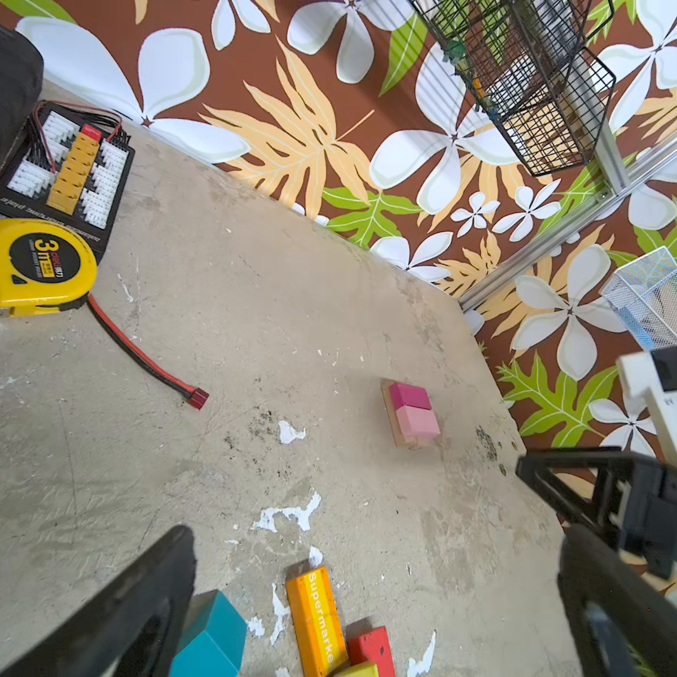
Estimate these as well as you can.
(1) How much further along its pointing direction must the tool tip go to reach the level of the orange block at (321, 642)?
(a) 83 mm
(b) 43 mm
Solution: a
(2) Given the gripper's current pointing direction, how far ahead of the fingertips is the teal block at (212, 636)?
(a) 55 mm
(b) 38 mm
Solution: a
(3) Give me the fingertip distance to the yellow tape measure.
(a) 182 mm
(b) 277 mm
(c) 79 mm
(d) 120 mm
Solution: b
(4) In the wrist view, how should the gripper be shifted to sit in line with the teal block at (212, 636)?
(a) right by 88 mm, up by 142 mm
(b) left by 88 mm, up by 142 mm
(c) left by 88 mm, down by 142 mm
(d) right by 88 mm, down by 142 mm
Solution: c
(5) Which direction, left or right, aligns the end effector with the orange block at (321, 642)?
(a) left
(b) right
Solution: a
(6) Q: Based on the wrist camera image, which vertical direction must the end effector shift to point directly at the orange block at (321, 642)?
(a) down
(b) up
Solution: a
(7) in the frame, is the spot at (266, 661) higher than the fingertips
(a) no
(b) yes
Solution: a
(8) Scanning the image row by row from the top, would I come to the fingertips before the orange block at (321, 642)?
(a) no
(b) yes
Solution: b
